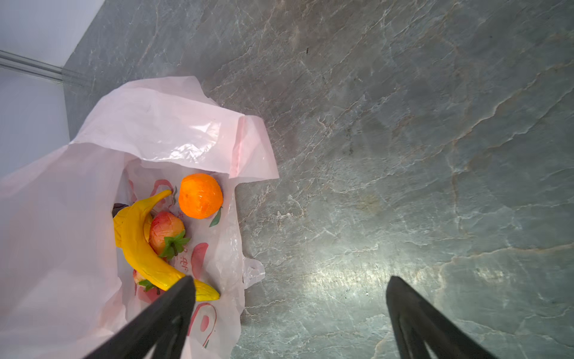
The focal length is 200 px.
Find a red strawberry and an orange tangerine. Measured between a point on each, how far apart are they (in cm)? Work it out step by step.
Red strawberry: pixel (164, 228), depth ≈ 29.9 cm
Orange tangerine: pixel (200, 195), depth ≈ 26.3 cm
Difference in the image plane ≈ 8.4 cm
Depth difference = 29.9 - 26.3 = 3.6 cm
Distance = sqrt(difference in the image plane^2 + depth difference^2) = sqrt(8.4^2 + 3.6^2) = 9.1 cm
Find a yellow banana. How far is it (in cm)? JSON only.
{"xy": [140, 242], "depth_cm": 28.3}
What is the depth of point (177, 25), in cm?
32.9
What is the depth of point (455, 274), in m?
0.165
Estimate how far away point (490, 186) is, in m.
0.154
